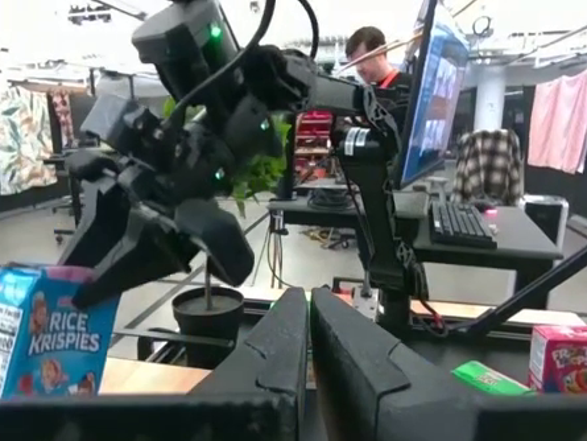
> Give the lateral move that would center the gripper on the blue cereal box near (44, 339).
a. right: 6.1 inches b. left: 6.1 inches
b
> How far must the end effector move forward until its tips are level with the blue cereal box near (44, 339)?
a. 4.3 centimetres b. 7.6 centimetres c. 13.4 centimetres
c
